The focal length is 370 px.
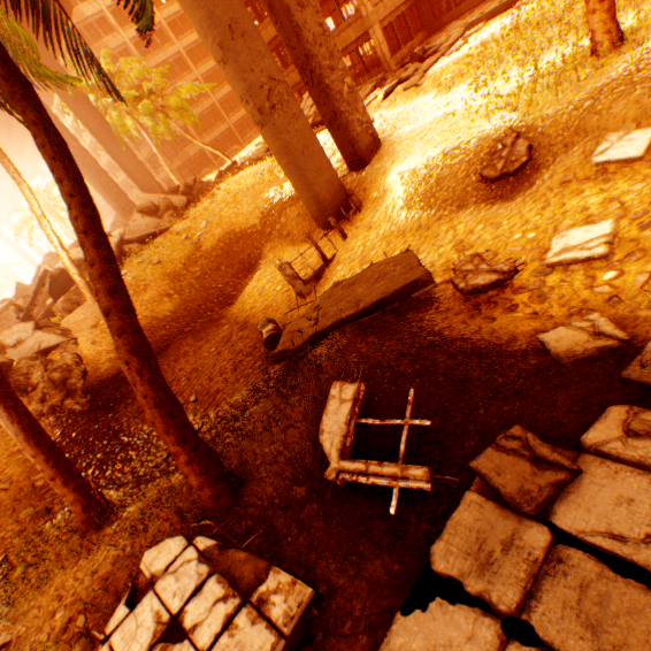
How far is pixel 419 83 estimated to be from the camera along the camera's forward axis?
1753 cm

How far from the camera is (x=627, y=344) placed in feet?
15.4

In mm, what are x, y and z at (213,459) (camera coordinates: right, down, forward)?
(-1525, 1820, 4855)

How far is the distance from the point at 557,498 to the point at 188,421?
13.5 ft

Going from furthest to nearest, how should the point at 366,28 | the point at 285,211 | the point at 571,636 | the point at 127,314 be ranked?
the point at 366,28
the point at 285,211
the point at 127,314
the point at 571,636

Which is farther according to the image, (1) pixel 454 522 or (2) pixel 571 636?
(1) pixel 454 522

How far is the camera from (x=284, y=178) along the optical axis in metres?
19.3

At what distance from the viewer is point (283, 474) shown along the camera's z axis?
16.8ft

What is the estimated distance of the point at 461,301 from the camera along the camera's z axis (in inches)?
286

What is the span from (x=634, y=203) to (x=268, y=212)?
555 inches

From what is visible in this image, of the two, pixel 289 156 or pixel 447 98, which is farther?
pixel 447 98

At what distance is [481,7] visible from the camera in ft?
71.3

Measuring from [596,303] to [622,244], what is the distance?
1234mm

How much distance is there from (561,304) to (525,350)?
1105mm

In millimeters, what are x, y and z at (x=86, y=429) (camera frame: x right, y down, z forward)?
(-6950, 3037, 10330)

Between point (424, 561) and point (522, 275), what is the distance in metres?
5.38

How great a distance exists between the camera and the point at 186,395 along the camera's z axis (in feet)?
34.0

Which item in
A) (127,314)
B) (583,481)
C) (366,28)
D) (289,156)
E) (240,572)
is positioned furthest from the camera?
(366,28)

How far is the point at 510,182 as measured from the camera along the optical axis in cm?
939

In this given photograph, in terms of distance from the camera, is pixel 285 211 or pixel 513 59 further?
pixel 285 211

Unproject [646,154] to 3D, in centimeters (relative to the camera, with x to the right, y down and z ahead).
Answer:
(627, -332, 758)

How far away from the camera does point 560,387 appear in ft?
14.8

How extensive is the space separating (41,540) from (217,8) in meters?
14.0
